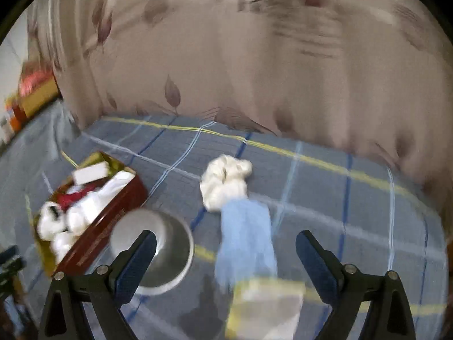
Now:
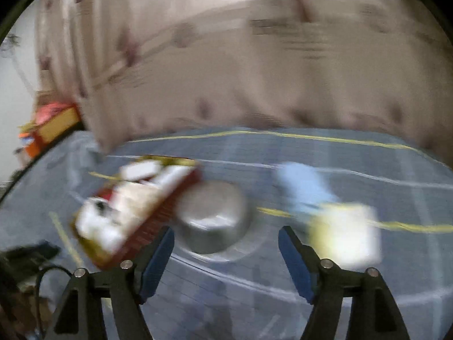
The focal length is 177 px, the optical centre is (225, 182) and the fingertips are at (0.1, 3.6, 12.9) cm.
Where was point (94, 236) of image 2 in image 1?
[51, 240]
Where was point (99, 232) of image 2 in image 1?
[54, 240]
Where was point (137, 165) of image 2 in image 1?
[87, 167]
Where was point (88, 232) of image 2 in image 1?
[46, 236]
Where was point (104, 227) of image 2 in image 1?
[57, 235]
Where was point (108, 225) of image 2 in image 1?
[61, 232]
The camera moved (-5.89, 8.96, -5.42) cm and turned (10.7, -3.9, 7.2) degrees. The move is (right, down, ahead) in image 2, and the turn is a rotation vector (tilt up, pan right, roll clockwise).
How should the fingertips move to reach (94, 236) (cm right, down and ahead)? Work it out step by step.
In image 1: (51, 240)
Lens distortion: too large to triangulate
Depth by eye ~ 23.0 cm
Right of the camera ~ -22.4 cm
Down from the camera ~ 9.3 cm
From the fingertips = (right, down, depth) - fingertips = (-22.4, 9.3, 23.0) - (0.1, 3.6, 12.9) = (-22.5, 5.7, 10.1) cm
Would closing now pinch that exact spot? no
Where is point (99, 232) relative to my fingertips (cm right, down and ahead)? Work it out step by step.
In image 1: (54, 240)
Lens distortion: too large to triangulate
Depth by eye ~ 22.8 cm
Right of the camera ~ -20.7 cm
Down from the camera ~ 8.4 cm
From the fingertips = (right, down, depth) - fingertips = (-20.7, 8.4, 22.8) - (0.1, 3.6, 12.9) = (-20.8, 4.8, 9.9) cm
Would closing now pinch that exact spot? no
